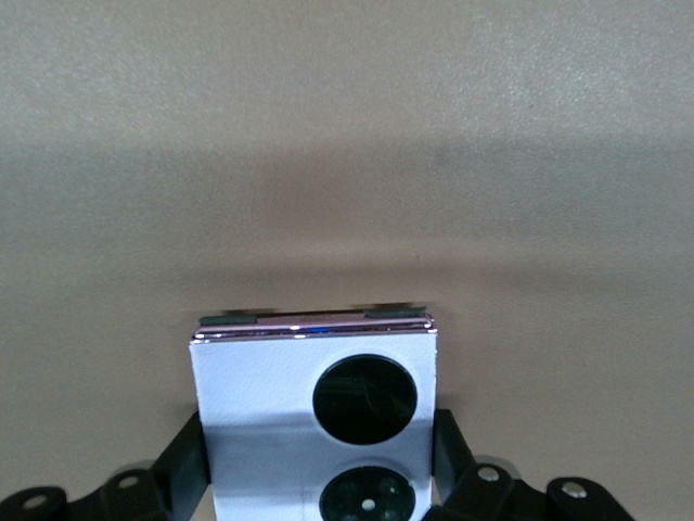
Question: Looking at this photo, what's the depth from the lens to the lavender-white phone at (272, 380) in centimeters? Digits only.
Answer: 12.4

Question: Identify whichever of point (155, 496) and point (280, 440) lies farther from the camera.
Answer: point (280, 440)

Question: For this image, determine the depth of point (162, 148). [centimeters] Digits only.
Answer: 11.8

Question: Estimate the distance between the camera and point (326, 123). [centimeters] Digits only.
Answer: 11.9

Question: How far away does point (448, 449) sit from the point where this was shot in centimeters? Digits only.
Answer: 12.3

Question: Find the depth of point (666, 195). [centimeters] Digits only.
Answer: 12.9

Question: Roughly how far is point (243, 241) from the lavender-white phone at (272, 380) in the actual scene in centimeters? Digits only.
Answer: 4.2

